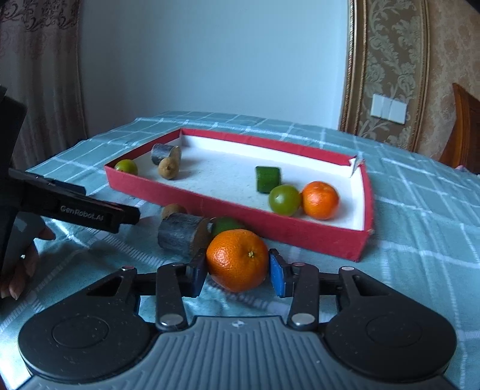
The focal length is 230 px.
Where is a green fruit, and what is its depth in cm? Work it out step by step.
Position in the image: (284, 198)
Edge pixels: (268, 195), (300, 203)
Apparent span = √((300 − 268)² + (203 − 195)²) = 33 px
True span ≈ 3.3 cm
Depth = focal length × true span / apparent span = 230 × 3.3 / 33 = 23.0 cm
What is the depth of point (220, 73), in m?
0.805
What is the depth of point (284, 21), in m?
0.655
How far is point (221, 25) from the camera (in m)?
0.697
